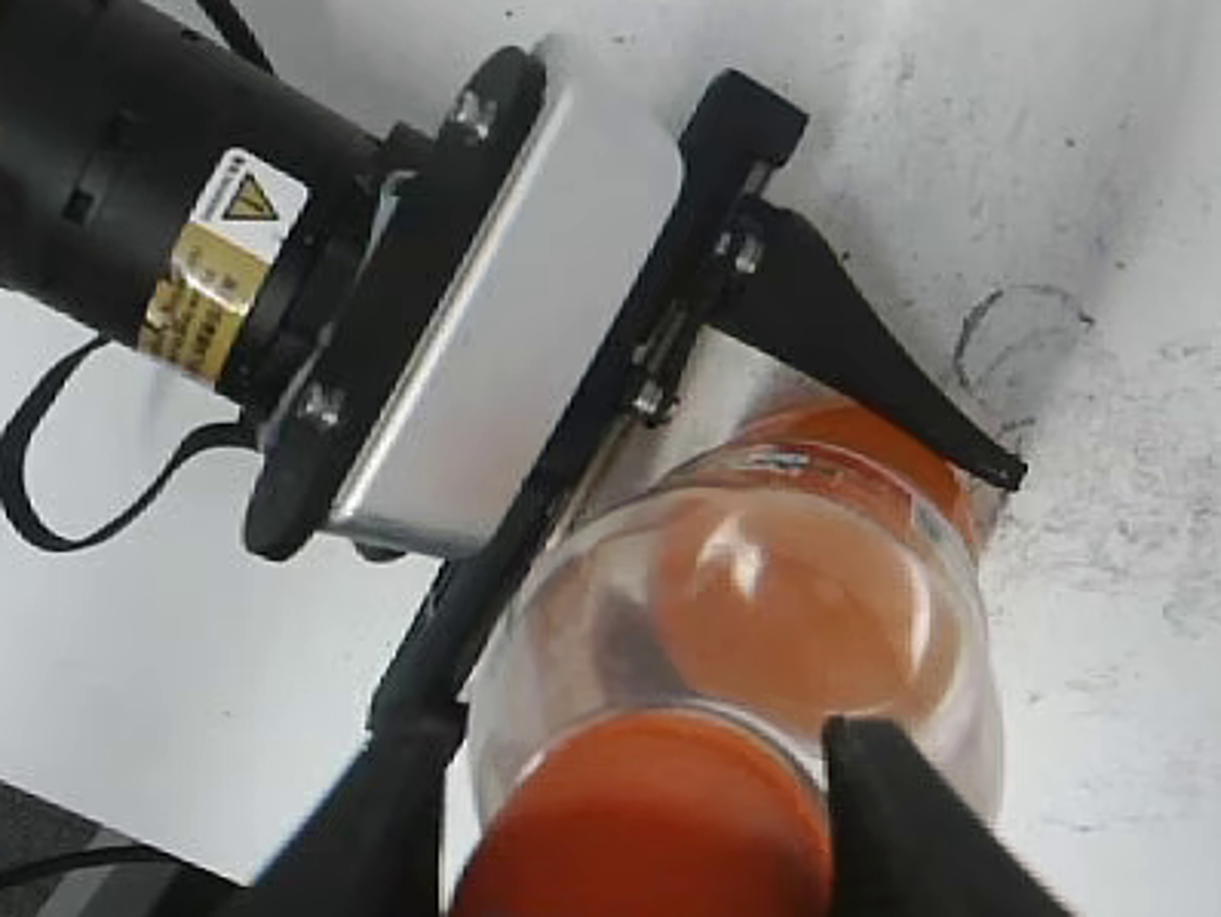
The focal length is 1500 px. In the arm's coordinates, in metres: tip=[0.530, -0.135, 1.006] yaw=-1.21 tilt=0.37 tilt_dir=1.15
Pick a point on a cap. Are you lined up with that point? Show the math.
Cap: at (636, 915)
Spot straight below the gripper: (639, 849)
Offset right in the image ≈ 0.003 m
Offset up in the image ≈ 0.000 m
Image right, in the arm's axes = (cos(yaw), sin(yaw)) = (cos(-1.21), sin(-1.21)) = (0.353, -0.936)
Image up, in the arm's axes = (-sin(yaw), cos(yaw)) = (0.936, 0.353)
Move = offset right × image right + offset up × image up = 0.003 × (0.353, -0.936) + 0.000 × (0.936, 0.353) = (0.001, -0.003) m
Target = tip + move = (0.530, -0.135) + (0.001, -0.003) = (0.531, -0.138) m
Length of the move = √(0.001² + (-0.003)²) = 0.003 m
Lined up (within 0.02 m)? 0.003 < 0.02, so yes
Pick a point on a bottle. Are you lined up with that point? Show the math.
Bottle: at (780, 590)
Spot straight below the gripper: (639, 849)
Offset right in the image ≈ 0.006 m
Offset up in the image ≈ 0.013 m
Image right, in the arm's axes = (cos(yaw), sin(yaw)) = (cos(-1.21), sin(-1.21)) = (0.353, -0.936)
Image up, in the arm's axes = (-sin(yaw), cos(yaw)) = (0.936, 0.353)
Move = offset right × image right + offset up × image up = 0.006 × (0.353, -0.936) + 0.013 × (0.936, 0.353) = (0.014, -0.001) m
Target = tip + move = (0.530, -0.135) + (0.014, -0.001) = (0.544, -0.136) m
Length of the move = √(0.014² + (-0.001)²) = 0.014 m
Lined up (within 0.02 m)? 0.014 < 0.02, so yes
